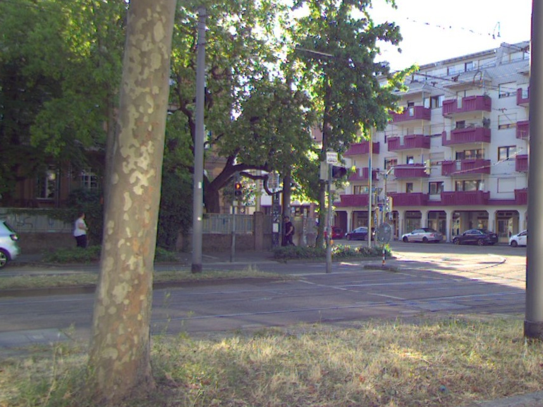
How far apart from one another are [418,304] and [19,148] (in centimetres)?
2469

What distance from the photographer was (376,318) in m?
8.60

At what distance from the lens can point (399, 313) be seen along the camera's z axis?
8.90 meters

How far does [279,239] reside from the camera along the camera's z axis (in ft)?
107

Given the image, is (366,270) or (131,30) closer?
(131,30)

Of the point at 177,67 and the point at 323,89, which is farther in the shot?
the point at 323,89

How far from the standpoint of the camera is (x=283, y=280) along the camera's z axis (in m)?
15.7

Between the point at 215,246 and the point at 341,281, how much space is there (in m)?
15.3

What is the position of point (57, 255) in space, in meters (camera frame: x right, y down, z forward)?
(-7.14, 1.69, 22.33)

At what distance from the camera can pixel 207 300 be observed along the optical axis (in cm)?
1177

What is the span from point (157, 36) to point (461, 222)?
61414 mm

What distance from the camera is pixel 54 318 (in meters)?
9.79

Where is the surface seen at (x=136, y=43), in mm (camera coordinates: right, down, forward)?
(-880, -1021, 4337)

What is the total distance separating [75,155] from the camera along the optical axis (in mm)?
33471

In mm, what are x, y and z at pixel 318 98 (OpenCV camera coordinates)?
(2434, -5141, 31618)

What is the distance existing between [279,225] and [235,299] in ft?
67.2

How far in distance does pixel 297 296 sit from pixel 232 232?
1813 cm

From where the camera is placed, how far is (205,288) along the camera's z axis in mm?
13844

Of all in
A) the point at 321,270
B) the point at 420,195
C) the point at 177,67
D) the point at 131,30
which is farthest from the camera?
the point at 420,195

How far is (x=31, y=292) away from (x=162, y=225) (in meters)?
15.5

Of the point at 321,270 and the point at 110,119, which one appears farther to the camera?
the point at 321,270

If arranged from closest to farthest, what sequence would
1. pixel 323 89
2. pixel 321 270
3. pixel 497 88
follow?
1. pixel 321 270
2. pixel 323 89
3. pixel 497 88

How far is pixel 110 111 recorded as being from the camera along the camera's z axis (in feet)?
14.5
